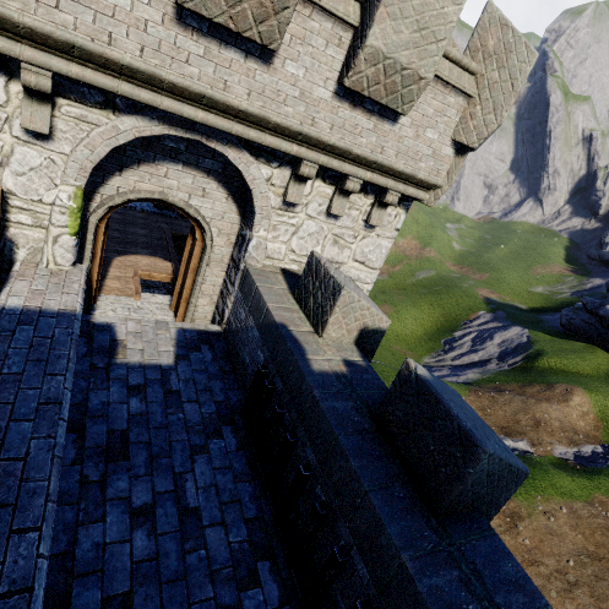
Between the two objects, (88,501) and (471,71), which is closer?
(88,501)

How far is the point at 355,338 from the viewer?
6.52 metres

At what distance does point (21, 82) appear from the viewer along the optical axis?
5108 millimetres

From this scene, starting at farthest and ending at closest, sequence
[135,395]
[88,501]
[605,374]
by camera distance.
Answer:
1. [605,374]
2. [135,395]
3. [88,501]

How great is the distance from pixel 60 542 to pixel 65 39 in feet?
18.8

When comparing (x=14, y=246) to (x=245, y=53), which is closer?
(x=245, y=53)

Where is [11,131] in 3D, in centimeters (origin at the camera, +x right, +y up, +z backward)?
(-404, 240, -562)

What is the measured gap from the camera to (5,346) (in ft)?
16.0

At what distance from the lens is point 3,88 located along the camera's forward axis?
5345 mm

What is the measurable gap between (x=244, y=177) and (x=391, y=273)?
58311 millimetres

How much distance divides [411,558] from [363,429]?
1.48 metres

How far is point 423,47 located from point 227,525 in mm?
7342

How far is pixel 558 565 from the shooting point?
17900 millimetres

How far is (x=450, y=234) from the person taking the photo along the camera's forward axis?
7438cm

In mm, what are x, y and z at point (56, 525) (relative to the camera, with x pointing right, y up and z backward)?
(-2620, -2345, -4373)

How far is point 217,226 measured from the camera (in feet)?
26.7

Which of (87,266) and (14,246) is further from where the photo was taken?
(87,266)

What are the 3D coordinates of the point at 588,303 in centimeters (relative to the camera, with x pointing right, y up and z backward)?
(3015, 16, -3988)

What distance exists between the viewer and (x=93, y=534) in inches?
173

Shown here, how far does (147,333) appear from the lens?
7649 millimetres

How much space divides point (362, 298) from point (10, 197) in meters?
5.47

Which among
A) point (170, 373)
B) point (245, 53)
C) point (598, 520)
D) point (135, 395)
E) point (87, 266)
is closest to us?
point (245, 53)

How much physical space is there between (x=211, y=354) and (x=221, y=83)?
15.4 ft
